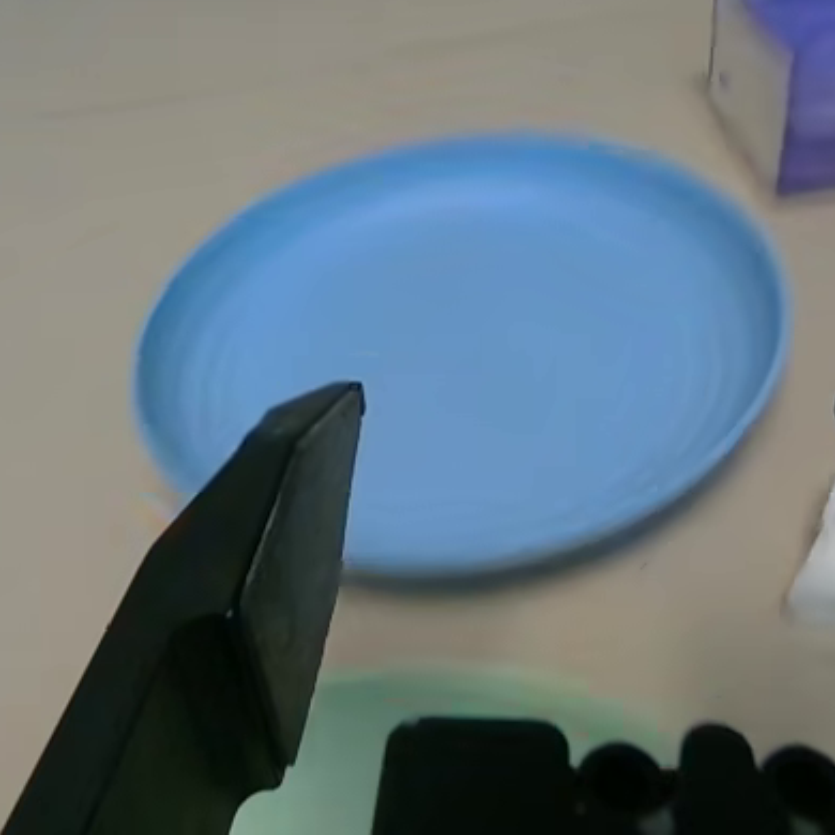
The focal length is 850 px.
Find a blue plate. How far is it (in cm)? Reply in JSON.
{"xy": [555, 315], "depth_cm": 26.4}
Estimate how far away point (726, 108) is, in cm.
34.5
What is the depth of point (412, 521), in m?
0.204
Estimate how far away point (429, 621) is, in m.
0.191
